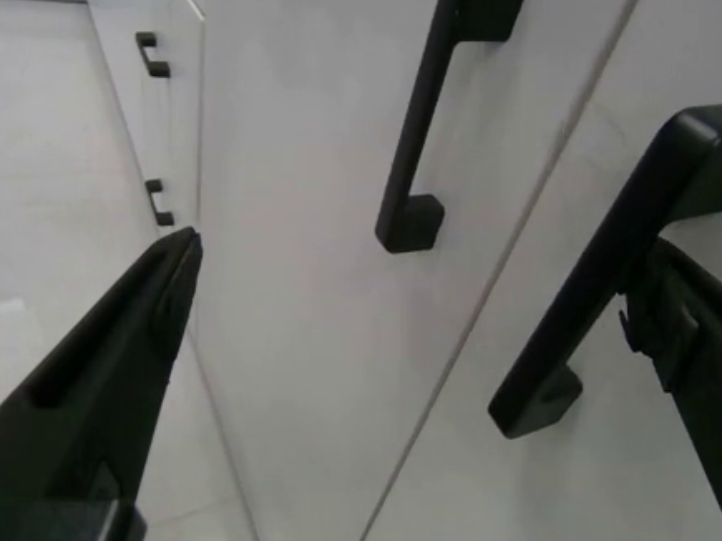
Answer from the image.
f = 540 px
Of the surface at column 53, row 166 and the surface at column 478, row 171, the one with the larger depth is the surface at column 53, row 166.
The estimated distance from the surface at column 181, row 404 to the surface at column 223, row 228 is 0.333 m.
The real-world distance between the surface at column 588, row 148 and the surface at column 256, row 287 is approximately 0.361 m.
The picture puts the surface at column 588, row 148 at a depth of 0.133 m.
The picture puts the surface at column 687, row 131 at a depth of 0.088 m.
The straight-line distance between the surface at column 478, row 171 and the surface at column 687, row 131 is 0.088 m.
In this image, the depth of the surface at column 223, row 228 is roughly 0.547 m.
